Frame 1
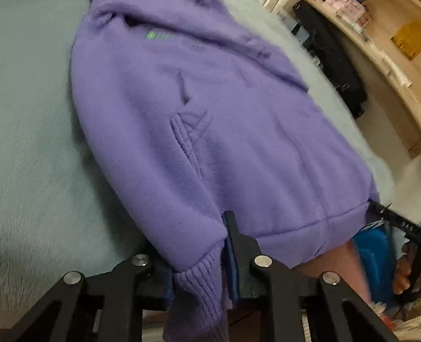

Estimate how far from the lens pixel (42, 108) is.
0.126 metres
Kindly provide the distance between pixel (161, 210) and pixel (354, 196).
0.278 metres
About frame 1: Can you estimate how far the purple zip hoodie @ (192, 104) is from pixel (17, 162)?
0.140 metres
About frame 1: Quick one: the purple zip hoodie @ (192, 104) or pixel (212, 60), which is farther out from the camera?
pixel (212, 60)
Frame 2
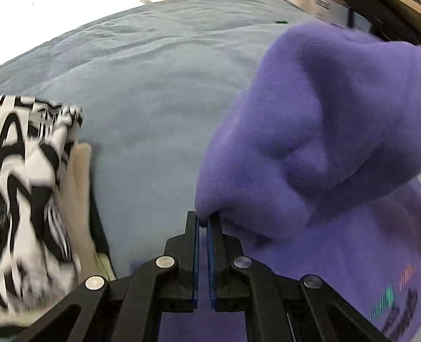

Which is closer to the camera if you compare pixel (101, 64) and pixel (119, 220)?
pixel (119, 220)
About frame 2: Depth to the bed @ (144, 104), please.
0.370 metres
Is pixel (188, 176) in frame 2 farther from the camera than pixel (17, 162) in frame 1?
yes
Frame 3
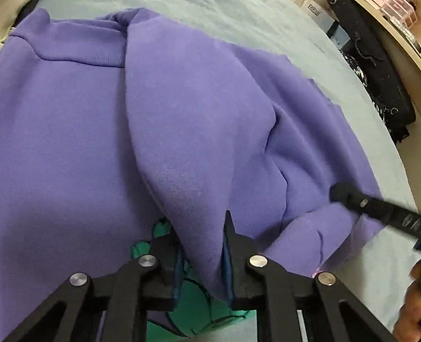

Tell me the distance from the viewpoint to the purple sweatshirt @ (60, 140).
0.128 metres
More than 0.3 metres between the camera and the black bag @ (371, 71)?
yes
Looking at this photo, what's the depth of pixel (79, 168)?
0.128 metres
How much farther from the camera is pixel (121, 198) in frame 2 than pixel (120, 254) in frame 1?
0.174 metres
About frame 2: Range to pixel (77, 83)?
0.418 metres
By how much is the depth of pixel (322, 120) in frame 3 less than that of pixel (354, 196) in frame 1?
0.072 metres
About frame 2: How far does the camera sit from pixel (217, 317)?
0.192 metres
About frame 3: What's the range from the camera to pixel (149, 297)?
0.066 metres
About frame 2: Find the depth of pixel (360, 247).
0.225 metres
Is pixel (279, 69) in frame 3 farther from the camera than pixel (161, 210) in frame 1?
yes
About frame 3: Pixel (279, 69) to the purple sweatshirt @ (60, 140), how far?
0.209 metres
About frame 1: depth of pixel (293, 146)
0.242 metres
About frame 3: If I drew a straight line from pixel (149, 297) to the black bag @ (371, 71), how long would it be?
1.148 metres
